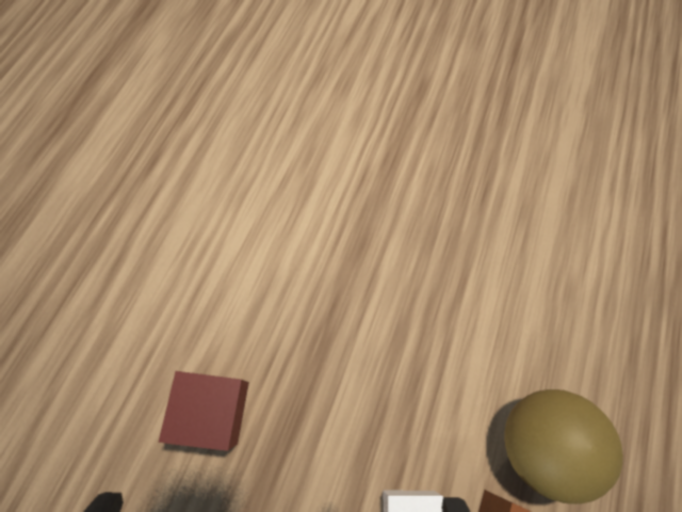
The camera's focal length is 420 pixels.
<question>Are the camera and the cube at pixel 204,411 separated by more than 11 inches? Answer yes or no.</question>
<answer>no</answer>
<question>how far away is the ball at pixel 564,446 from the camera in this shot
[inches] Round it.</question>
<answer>I'd estimate 8 inches.</answer>
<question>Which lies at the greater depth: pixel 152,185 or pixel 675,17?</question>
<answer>Pixel 675,17 lies farther out.</answer>
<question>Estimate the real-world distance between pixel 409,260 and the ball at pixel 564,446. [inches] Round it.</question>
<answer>Around 5 inches.</answer>
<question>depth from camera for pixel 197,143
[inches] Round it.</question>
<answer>About 12 inches from the camera.</answer>
